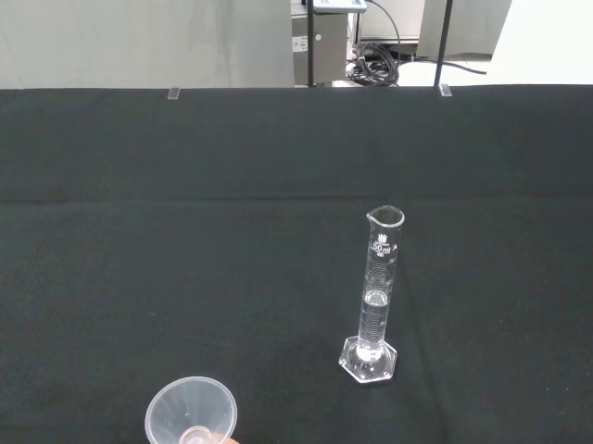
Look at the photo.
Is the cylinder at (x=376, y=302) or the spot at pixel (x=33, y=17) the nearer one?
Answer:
cylinder at (x=376, y=302)
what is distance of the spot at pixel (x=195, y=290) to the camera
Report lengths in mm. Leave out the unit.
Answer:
669
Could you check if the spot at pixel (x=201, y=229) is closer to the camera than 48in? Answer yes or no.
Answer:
yes
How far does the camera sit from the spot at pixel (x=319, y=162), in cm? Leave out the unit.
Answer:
87.6
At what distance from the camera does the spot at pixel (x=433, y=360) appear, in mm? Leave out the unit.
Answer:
599
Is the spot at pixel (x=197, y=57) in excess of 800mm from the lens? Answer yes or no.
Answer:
yes
